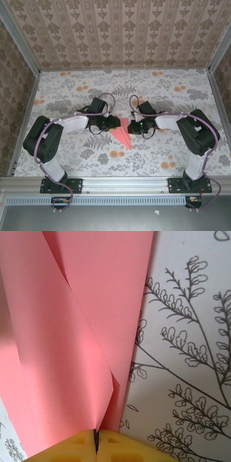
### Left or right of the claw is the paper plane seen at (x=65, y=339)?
left

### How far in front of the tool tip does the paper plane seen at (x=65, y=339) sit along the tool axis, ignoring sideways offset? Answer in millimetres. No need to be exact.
17

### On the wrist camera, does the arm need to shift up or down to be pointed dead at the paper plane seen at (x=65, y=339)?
up

